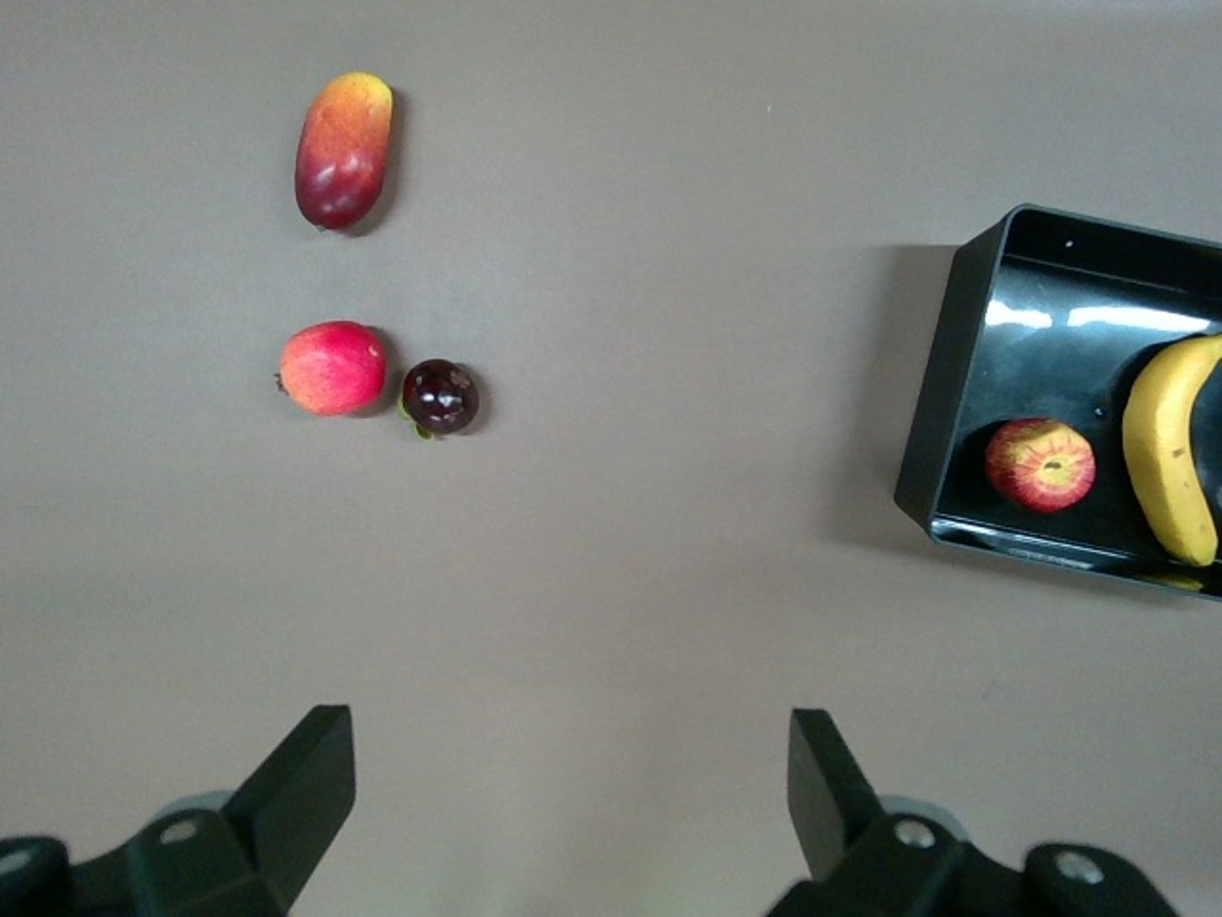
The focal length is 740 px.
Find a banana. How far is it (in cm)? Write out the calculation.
Position in the image: (1165, 392)
Edge pixels: (1169, 552), (1173, 344)
Size in pixels = sqrt((1173 - 1169)^2 + (552 - 344)^2) = 208 px
Physical size ≈ 16.8 cm
Depth = focal length * physical size / size in pixels = 740 * 16.8 / 208 = 59.8 cm
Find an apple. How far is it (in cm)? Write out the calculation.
Position in the image: (1037, 459)
Edge pixels: (1040, 419), (1040, 511)
Size in pixels = 511 - 419 = 92 px
Physical size ≈ 7.1 cm
Depth = focal length * physical size / size in pixels = 740 * 7.1 / 92 = 57.1 cm
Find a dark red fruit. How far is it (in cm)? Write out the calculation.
Position in the image: (440, 400)
Edge pixels: (401, 398), (478, 398)
Size in pixels = 478 - 401 = 77 px
Physical size ≈ 5.9 cm
Depth = focal length * physical size / size in pixels = 740 * 5.9 / 77 = 56.7 cm
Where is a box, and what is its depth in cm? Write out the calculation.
Position in the image: (1062, 300)
Edge pixels: (1054, 564), (1122, 225)
Size in pixels = sqrt((1122 - 1054)^2 + (564 - 225)^2) = 346 px
Physical size ≈ 27.4 cm
Depth = focal length * physical size / size in pixels = 740 * 27.4 / 346 = 58.6 cm
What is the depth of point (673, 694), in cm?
65.7
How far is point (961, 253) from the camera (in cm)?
58.1
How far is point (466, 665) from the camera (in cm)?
66.1
